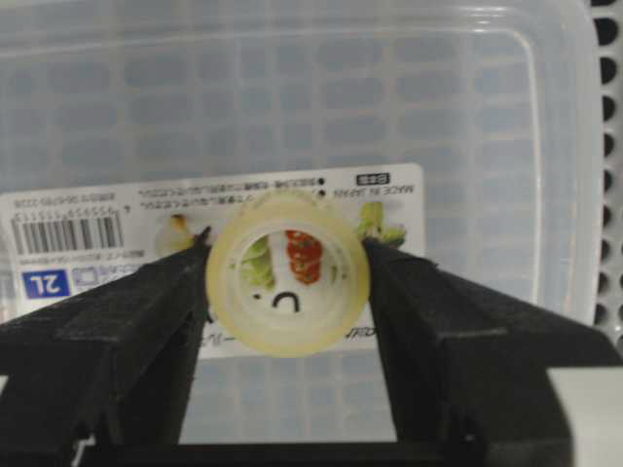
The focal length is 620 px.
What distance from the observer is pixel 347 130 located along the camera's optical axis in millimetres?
162

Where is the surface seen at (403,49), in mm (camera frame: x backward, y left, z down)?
(-156, -26, -46)

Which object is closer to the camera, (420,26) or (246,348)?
(420,26)

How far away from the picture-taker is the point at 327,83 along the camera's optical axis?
0.159 metres

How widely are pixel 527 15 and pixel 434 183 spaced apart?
0.156ft

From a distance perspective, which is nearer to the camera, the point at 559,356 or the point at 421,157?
the point at 559,356

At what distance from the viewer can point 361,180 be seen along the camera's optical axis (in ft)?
0.539

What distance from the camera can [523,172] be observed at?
0.164 metres

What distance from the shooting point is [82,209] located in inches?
6.58

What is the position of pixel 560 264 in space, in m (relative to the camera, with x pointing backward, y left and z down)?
(-0.171, -0.072, 0.010)

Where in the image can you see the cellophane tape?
(287,284)

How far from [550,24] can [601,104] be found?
0.025m

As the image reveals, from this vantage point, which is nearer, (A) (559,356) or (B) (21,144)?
(A) (559,356)

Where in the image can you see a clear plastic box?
[467,116]

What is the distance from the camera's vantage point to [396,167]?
0.164 metres

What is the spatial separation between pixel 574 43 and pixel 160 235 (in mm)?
119

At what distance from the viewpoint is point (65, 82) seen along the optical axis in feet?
0.522

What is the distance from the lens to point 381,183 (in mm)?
165
